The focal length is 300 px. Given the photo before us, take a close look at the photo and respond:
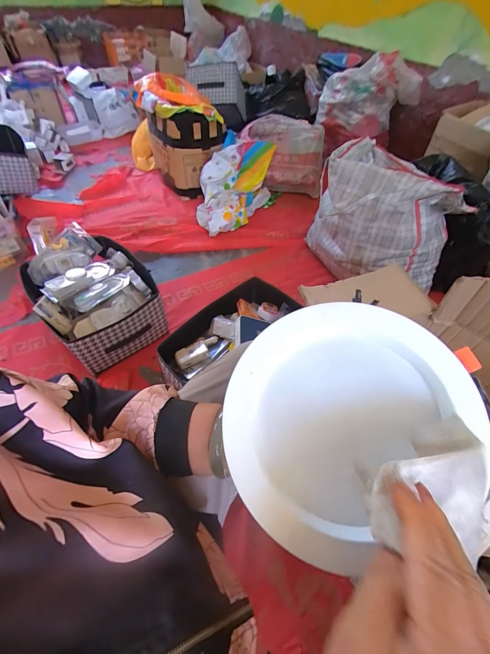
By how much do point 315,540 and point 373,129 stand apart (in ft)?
6.92

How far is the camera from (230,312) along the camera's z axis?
0.94 metres

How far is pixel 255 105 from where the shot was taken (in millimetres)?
1969

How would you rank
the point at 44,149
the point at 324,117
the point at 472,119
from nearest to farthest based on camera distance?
the point at 472,119 < the point at 324,117 < the point at 44,149

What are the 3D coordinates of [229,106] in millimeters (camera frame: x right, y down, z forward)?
(-88, -1270, 1703)

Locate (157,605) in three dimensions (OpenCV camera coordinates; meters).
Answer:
(-0.058, 0.185, 0.196)

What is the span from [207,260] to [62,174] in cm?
132.4

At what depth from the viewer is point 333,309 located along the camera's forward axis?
0.24 m

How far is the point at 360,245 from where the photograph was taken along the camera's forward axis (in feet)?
3.24

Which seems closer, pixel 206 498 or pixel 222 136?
pixel 206 498

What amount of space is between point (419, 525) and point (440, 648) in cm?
4.3

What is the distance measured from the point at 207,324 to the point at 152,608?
0.75m

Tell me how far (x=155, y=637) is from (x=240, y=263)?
1187 mm

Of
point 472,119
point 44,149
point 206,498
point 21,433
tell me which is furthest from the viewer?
point 44,149

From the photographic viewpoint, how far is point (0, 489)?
0.17 meters

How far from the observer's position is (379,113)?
163.4 centimetres

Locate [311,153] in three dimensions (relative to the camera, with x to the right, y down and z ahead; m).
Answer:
(0.351, -0.913, 1.556)

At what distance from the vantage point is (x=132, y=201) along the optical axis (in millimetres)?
1647

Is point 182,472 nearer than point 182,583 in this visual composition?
No

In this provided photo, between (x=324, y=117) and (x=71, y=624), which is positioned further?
(x=324, y=117)

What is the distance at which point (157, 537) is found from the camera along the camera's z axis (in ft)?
0.71

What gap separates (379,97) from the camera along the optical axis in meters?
1.55

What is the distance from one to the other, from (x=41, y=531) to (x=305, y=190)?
5.740 feet
